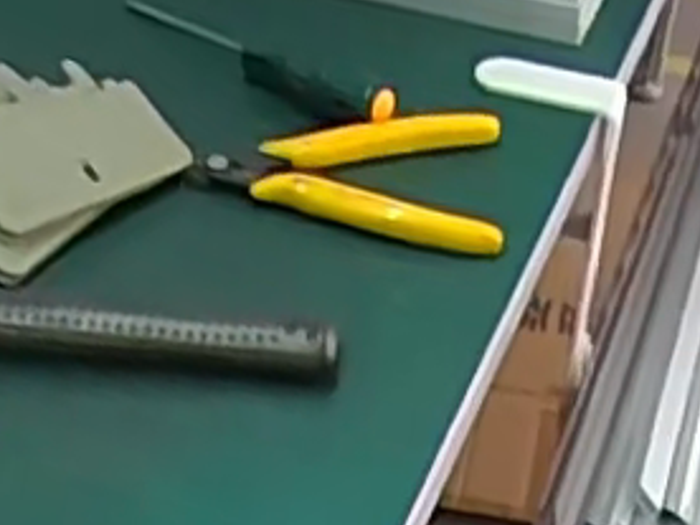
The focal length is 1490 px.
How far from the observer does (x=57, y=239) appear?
512 millimetres

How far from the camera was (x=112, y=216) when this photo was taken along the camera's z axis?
533mm

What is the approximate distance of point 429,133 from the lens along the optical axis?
0.57 meters

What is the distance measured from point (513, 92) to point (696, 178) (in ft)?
0.87

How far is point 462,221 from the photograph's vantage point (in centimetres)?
52.0

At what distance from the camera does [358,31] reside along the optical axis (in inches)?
26.93

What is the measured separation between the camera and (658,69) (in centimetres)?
190.1

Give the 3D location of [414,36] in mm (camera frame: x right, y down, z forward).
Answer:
(29, -101, 673)

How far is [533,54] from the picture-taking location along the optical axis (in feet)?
2.08

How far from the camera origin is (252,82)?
1.989 ft

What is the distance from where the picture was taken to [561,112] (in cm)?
60.3

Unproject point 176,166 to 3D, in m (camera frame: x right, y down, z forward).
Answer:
(-0.063, -0.035, 0.546)

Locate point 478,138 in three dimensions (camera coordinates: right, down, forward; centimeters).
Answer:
(5.0, -4.8, 57.7)
